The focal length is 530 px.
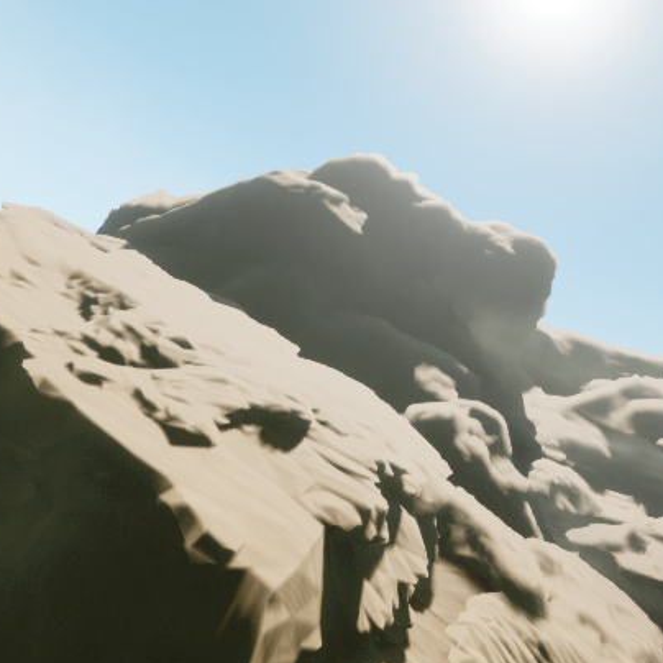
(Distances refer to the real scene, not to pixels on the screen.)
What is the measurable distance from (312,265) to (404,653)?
3695 cm

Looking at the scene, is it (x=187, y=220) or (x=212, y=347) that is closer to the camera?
(x=212, y=347)

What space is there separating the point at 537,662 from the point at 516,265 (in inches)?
1909

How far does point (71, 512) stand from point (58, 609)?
6.14 ft

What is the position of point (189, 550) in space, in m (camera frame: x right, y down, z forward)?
(-2.99, 4.47, 11.61)

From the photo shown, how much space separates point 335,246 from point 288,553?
4292 centimetres

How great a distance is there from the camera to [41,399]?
13.8 metres

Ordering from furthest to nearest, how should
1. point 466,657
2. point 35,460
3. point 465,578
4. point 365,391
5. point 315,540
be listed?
point 365,391 > point 465,578 > point 466,657 > point 315,540 > point 35,460

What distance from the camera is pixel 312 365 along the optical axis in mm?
31484

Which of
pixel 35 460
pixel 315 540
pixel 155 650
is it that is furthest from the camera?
pixel 315 540

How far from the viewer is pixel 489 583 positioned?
80.3 ft

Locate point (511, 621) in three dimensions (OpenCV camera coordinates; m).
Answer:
(7.01, 11.14, 22.62)

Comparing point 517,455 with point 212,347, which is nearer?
point 212,347

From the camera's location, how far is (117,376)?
52.4ft

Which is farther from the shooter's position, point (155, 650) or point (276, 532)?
point (276, 532)

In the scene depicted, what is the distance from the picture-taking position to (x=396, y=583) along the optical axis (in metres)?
18.2

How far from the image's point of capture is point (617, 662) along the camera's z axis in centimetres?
2424

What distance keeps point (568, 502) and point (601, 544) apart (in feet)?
51.9

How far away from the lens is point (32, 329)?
51.5ft

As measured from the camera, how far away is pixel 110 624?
1101cm

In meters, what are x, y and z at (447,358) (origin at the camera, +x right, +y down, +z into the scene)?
(9.92, 1.99, 46.43)

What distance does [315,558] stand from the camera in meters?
14.3

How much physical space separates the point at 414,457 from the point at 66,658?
1667 cm
